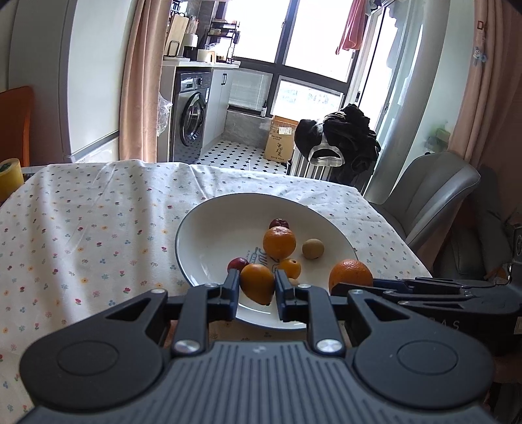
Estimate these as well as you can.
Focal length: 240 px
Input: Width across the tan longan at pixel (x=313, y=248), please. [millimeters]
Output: Something like 29mm.
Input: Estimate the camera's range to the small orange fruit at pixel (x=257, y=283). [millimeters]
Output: I'd estimate 131mm.
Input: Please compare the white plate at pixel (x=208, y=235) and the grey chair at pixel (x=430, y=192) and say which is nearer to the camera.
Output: Closer: the white plate
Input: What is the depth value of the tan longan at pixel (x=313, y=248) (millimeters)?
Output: Close to 294mm.
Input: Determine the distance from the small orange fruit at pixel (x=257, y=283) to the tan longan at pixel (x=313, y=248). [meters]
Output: I get 0.177m.
